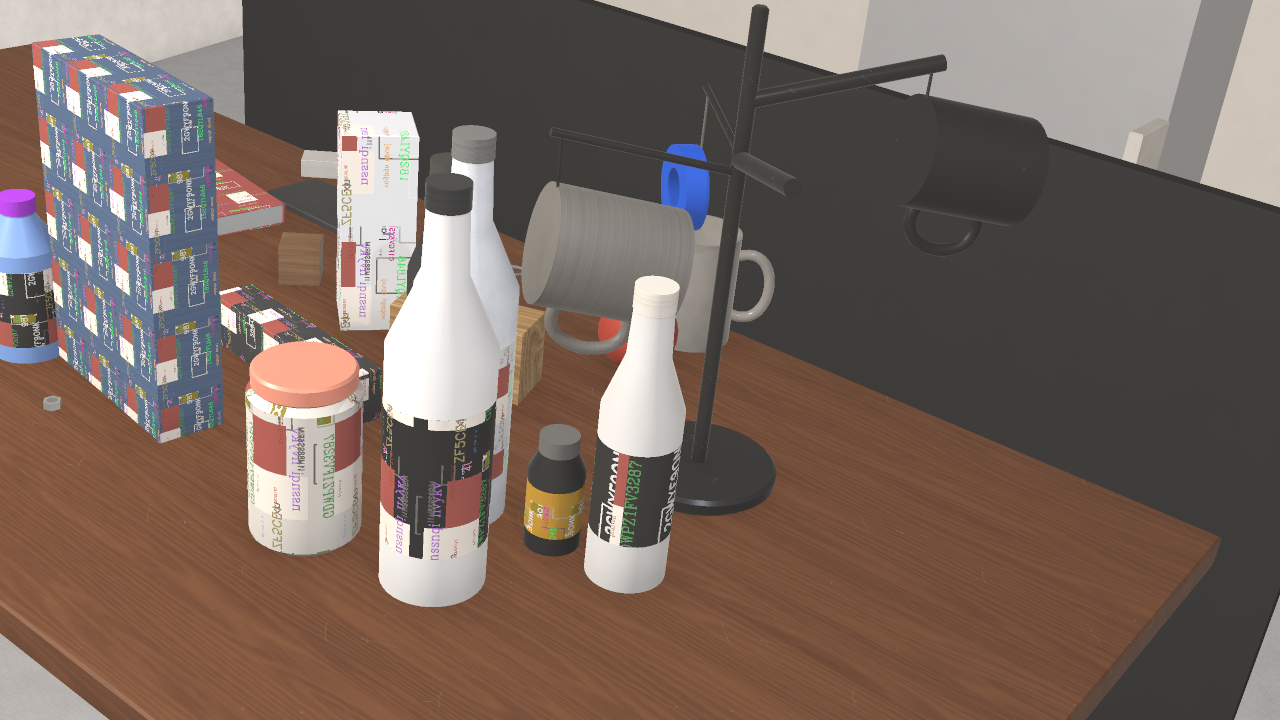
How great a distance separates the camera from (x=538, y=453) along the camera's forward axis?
42.75 inches

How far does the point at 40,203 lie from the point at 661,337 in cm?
88.3

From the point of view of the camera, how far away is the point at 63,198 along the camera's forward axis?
47.35 inches

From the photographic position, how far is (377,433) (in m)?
1.236

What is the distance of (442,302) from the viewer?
3.117ft

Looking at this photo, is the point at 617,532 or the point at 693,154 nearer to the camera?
the point at 617,532

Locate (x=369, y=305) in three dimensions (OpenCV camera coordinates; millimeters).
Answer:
(-251, -51, 1385)

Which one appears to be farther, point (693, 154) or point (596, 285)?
point (693, 154)

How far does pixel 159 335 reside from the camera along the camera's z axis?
3.764ft

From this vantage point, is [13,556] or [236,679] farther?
[13,556]

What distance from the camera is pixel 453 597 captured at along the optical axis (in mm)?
1041

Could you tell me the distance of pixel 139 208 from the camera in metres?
1.106

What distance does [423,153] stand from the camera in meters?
2.174

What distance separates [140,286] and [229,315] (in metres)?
0.180

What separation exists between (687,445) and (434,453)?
0.314 meters

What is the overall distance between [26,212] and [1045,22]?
3117 mm

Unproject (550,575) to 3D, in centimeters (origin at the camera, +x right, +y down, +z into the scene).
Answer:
(-6.5, 15.6, 108.6)
